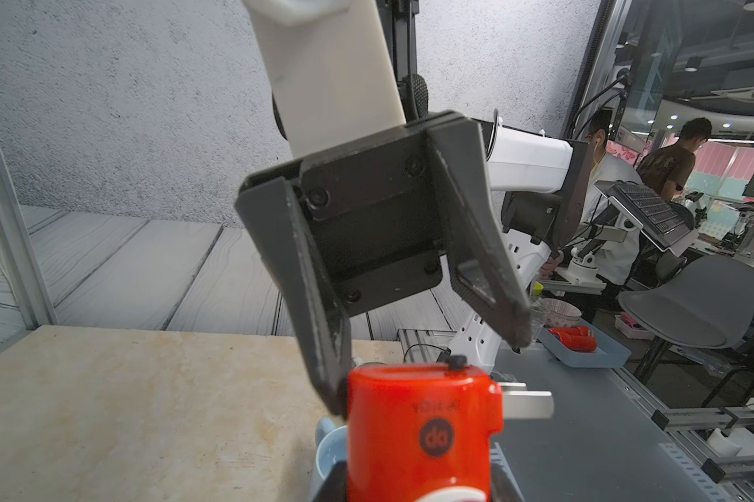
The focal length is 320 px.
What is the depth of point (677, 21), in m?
0.55
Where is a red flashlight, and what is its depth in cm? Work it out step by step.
Pixel: (421, 431)
Edges: (348, 457), (489, 457)
Apparent size = 489 − 348 = 141 px
Real size ≈ 3.2 cm
Depth = focal length × real size / apparent size = 320 × 3.2 / 141 = 7.3 cm
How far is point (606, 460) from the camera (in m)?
0.55
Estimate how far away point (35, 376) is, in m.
0.50
